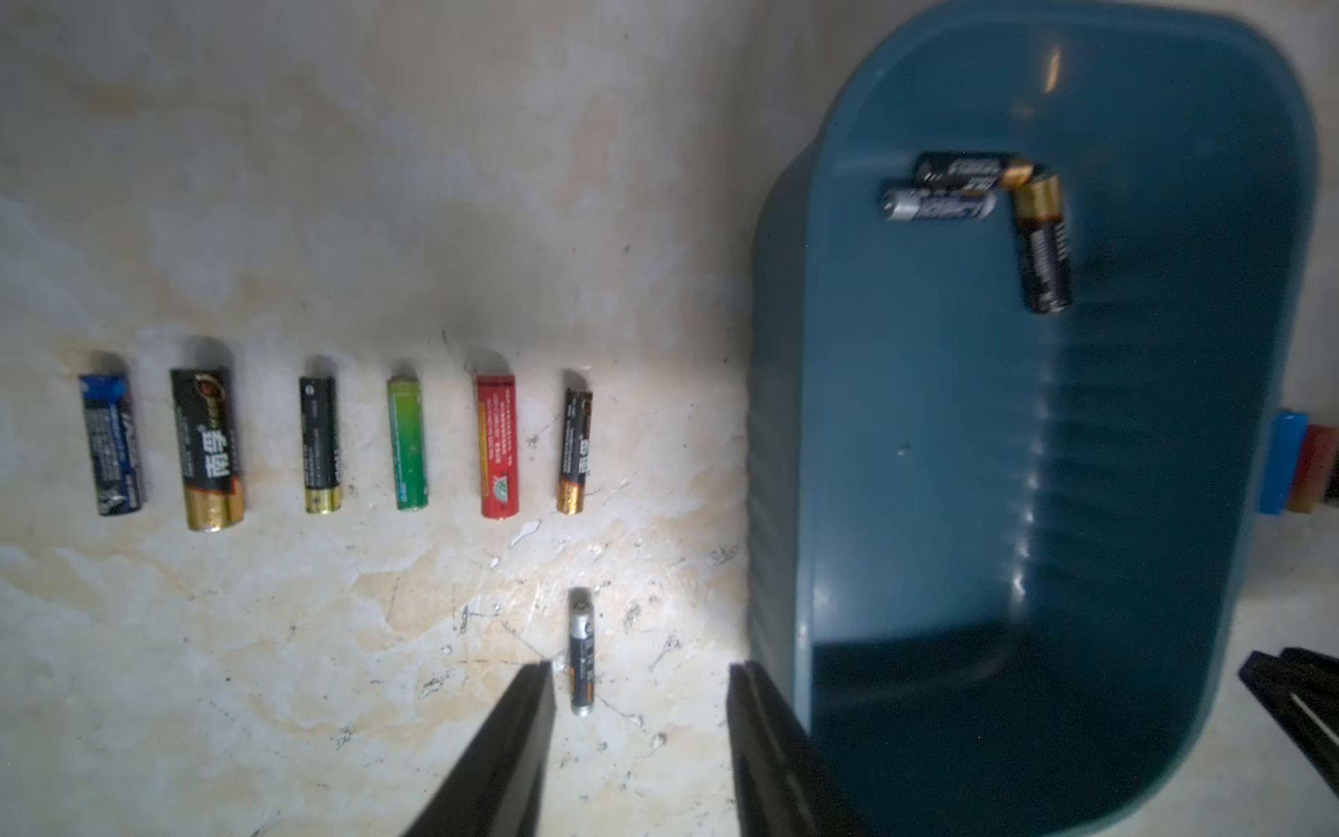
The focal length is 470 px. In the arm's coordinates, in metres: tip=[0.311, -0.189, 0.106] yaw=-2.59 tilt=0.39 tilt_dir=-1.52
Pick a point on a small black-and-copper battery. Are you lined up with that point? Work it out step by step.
Small black-and-copper battery: pixel (574, 466)
Spot straight below the gripper: (608, 524)
Offset right in the image ≈ -0.013 m
Offset up in the image ≈ 0.025 m
Image right, in the arm's axes = (cos(yaw), sin(yaw)) = (cos(-2.59), sin(-2.59)) = (-0.852, -0.524)
Image up, in the arm's axes = (-sin(yaw), cos(yaw)) = (0.524, -0.852)
Move = offset right * image right + offset up * image up = -0.013 * (-0.852, -0.524) + 0.025 * (0.524, -0.852) = (0.024, -0.014) m
Goal = tip + move = (0.311, -0.189) + (0.024, -0.014) = (0.335, -0.203) m
Length of the move = sqrt(0.024^2 + (-0.014)^2) = 0.028 m
Lined up (within 0.02 m)? 0.028 >= 0.02, so no
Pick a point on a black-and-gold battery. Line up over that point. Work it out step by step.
Black-and-gold battery: pixel (314, 388)
Spot straight below the gripper: (608, 524)
Offset right in the image ≈ -0.095 m
Offset up in the image ≈ 0.052 m
Image right, in the arm's axes = (cos(yaw), sin(yaw)) = (cos(-2.59), sin(-2.59)) = (-0.852, -0.524)
Image up, in the arm's axes = (-sin(yaw), cos(yaw)) = (0.524, -0.852)
Move = offset right * image right + offset up * image up = -0.095 * (-0.852, -0.524) + 0.052 * (0.524, -0.852) = (0.108, 0.005) m
Goal = tip + move = (0.311, -0.189) + (0.108, 0.005) = (0.419, -0.184) m
Length of the move = sqrt(0.108^2 + 0.005^2) = 0.108 m
Lined up to begin with (within 0.02 m)? 0.108 >= 0.02, so no
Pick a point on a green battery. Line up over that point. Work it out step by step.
Green battery: pixel (402, 388)
Spot straight below the gripper: (608, 524)
Offset right in the image ≈ -0.069 m
Offset up in the image ≈ 0.052 m
Image right, in the arm's axes = (cos(yaw), sin(yaw)) = (cos(-2.59), sin(-2.59)) = (-0.852, -0.524)
Image up, in the arm's axes = (-sin(yaw), cos(yaw)) = (0.524, -0.852)
Move = offset right * image right + offset up * image up = -0.069 * (-0.852, -0.524) + 0.052 * (0.524, -0.852) = (0.086, -0.008) m
Goal = tip + move = (0.311, -0.189) + (0.086, -0.008) = (0.397, -0.197) m
Length of the move = sqrt(0.086^2 + (-0.008)^2) = 0.086 m
Lined up to begin with (within 0.02 m)? 0.086 >= 0.02, so no
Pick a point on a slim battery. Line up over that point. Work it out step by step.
Slim battery: pixel (109, 423)
Spot straight below the gripper: (608, 524)
Offset right in the image ≈ -0.153 m
Offset up in the image ≈ 0.043 m
Image right, in the arm's axes = (cos(yaw), sin(yaw)) = (cos(-2.59), sin(-2.59)) = (-0.852, -0.524)
Image up, in the arm's axes = (-sin(yaw), cos(yaw)) = (0.524, -0.852)
Move = offset right * image right + offset up * image up = -0.153 * (-0.852, -0.524) + 0.043 * (0.524, -0.852) = (0.153, 0.044) m
Goal = tip + move = (0.311, -0.189) + (0.153, 0.044) = (0.464, -0.145) m
Length of the move = sqrt(0.153^2 + 0.044^2) = 0.159 m
Lined up to begin with (within 0.02 m)? 0.159 >= 0.02, so no
